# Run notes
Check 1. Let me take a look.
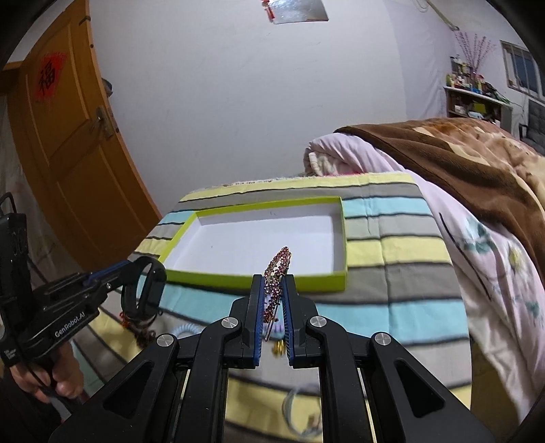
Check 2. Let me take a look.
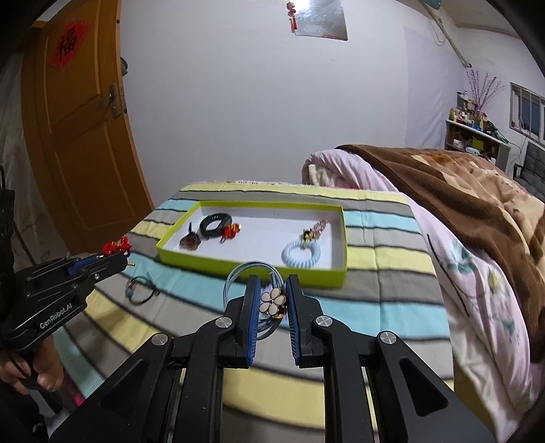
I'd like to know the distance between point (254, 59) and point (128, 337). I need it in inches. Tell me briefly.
Straight-line distance, point (254, 59) to point (128, 337): 54.7 inches.
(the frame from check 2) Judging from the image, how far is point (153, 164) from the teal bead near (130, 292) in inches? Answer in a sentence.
Point (153, 164) and the teal bead near (130, 292) sit about 48.7 inches from each other.
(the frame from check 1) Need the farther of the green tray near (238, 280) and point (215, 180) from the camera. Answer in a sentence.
Of the green tray near (238, 280) and point (215, 180), the more remote from the camera is point (215, 180).
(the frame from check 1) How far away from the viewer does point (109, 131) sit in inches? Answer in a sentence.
The photo places point (109, 131) at a depth of 28.2 inches.
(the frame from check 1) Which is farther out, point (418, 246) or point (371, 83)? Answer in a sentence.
Between point (418, 246) and point (371, 83), the more distant from the lens is point (371, 83).
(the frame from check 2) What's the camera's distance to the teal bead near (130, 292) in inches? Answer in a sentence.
Looking through the camera, the teal bead near (130, 292) is about 9.9 inches away.
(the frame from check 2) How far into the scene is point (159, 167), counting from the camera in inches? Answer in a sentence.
Point (159, 167) is at a depth of 48.5 inches.
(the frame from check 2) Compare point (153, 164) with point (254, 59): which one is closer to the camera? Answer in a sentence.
In the comparison between point (153, 164) and point (254, 59), the closer to the camera is point (254, 59).
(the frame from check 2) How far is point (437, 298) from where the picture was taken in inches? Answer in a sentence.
From where the picture was taken, point (437, 298) is about 7.8 inches away.
